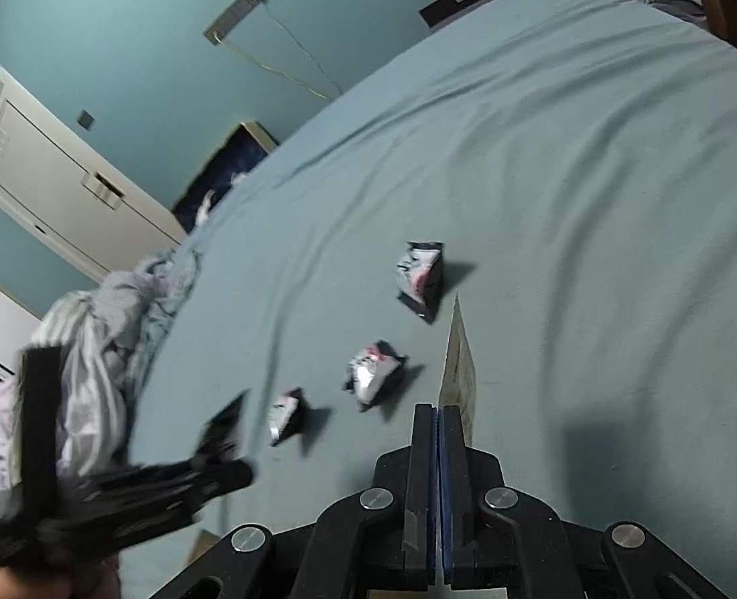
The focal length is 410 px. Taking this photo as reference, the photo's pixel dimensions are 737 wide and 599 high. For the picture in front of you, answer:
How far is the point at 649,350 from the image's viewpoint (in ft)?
0.666

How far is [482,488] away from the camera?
0.081 m

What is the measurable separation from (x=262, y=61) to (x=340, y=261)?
5.183ft

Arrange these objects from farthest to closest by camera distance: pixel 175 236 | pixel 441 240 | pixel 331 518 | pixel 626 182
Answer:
pixel 175 236 > pixel 441 240 > pixel 626 182 > pixel 331 518

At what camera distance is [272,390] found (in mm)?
442

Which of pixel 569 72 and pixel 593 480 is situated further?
pixel 569 72

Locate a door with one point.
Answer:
(53, 179)

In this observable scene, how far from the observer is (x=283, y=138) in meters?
1.883

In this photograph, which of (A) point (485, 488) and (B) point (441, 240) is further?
(B) point (441, 240)

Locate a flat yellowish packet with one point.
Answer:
(459, 366)

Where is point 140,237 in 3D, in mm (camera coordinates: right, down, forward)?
(-1415, -380, 2241)

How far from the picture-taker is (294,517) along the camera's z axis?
0.325 meters

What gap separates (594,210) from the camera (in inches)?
11.08

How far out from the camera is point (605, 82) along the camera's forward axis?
1.131 feet

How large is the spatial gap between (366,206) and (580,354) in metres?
0.351

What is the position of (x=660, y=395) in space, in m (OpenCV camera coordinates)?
(0.163, 0.055, 0.186)

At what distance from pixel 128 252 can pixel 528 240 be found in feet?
8.582

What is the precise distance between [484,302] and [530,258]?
0.051 m

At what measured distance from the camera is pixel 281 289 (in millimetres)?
551
